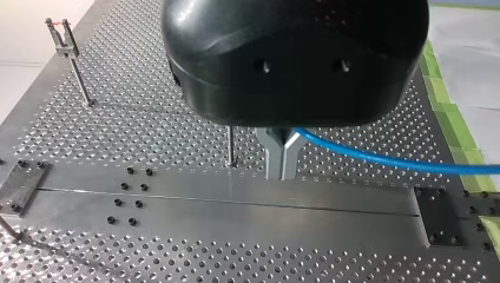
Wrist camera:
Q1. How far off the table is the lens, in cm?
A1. 45.6cm

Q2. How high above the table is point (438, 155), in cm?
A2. 0.0cm

